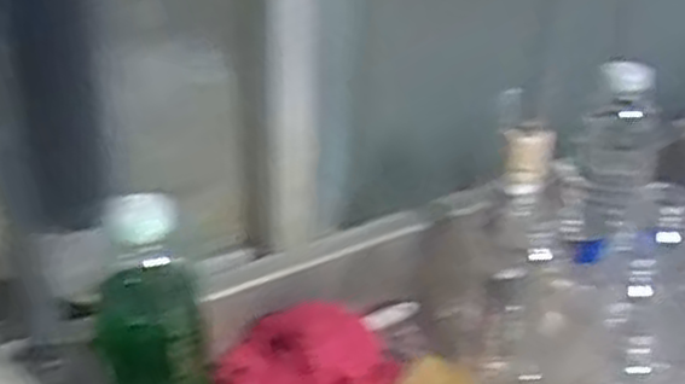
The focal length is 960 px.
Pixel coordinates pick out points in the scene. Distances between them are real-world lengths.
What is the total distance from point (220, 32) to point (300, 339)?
0.722 ft

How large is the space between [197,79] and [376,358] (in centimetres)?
23.5

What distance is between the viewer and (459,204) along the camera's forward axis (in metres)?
0.71

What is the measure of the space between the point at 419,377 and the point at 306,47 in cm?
24.3

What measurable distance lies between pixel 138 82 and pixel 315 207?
0.540 feet

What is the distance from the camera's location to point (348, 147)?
77.2cm

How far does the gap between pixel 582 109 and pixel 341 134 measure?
189mm

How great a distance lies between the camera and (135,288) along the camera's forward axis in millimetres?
540

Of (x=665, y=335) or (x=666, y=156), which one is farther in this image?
(x=666, y=156)

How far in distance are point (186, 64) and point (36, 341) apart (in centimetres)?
25.6

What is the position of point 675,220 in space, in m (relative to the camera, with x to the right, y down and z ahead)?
(0.202, 0.017, 0.563)

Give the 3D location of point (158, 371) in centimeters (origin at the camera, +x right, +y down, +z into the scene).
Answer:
(-10.5, 10.4, 56.2)

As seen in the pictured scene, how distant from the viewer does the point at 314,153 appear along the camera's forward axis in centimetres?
73.4

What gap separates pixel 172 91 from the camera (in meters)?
0.70

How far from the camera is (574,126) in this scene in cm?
72.3

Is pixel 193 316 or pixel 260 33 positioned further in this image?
pixel 260 33

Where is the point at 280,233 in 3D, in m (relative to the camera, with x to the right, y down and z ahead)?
(-0.047, 0.032, 0.749)

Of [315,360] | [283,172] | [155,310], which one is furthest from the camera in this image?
[283,172]

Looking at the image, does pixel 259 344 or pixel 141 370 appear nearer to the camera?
pixel 141 370

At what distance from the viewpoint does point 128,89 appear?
69.2 cm

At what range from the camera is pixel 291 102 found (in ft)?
2.29

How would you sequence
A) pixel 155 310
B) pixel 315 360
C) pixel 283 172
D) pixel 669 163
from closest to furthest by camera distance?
pixel 155 310 < pixel 315 360 < pixel 283 172 < pixel 669 163

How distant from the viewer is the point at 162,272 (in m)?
0.55
